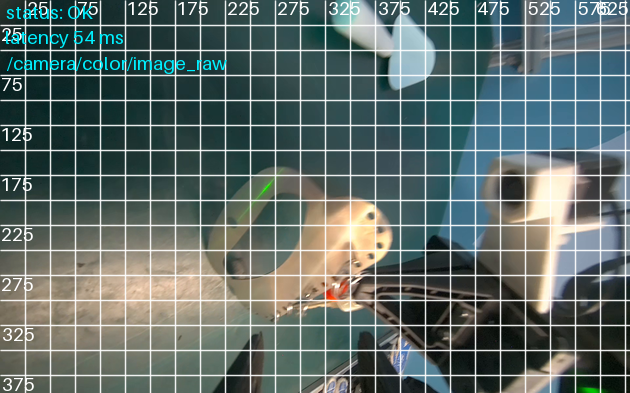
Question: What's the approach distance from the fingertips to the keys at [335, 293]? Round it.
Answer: approximately 0.04 meters

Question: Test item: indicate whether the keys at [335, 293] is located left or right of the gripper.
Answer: right

